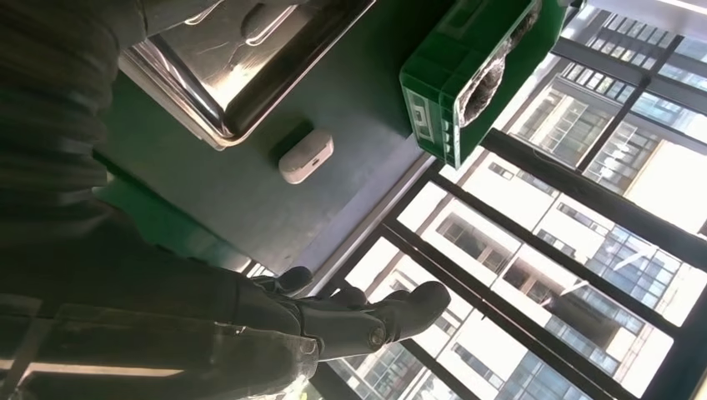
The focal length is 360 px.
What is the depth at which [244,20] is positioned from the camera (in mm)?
227

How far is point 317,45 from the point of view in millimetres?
269
